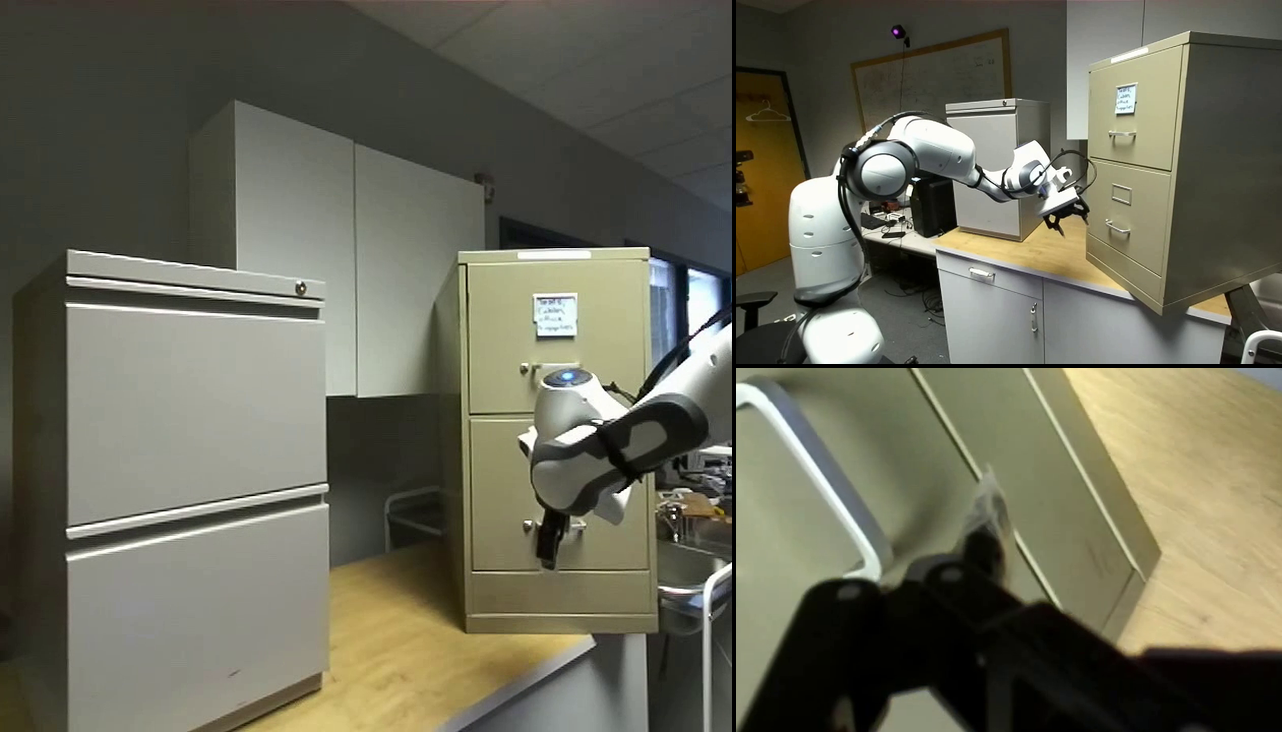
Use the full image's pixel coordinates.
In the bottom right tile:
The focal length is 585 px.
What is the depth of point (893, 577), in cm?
27.5
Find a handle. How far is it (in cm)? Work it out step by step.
Position in the image: (818, 471)
Endpoints: (738, 383), (883, 570)
Size in the image = sqrt((883 - 738)**2 + (570 - 383)**2) = 237 px
True size ~ 9.1 cm
Depth = focal length * true size / size in the image = 585 * 9.1 / 237 = 22.5 cm
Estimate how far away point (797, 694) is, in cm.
8.4
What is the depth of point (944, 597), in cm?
10.9
